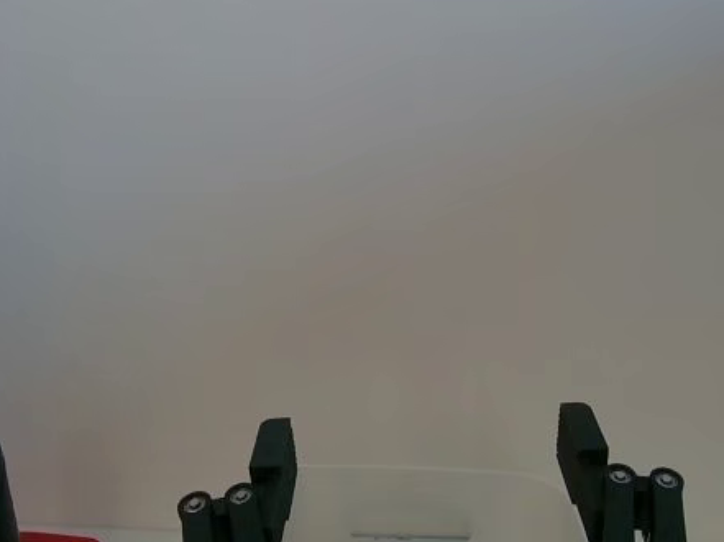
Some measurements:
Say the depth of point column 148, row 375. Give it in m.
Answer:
0.50 m
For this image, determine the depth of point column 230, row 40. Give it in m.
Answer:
0.41 m
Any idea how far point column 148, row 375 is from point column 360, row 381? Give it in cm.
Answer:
16 cm
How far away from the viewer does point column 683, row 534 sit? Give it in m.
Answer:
0.13 m
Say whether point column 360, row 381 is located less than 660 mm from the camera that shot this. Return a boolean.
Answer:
true
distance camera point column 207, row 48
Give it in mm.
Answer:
417 mm
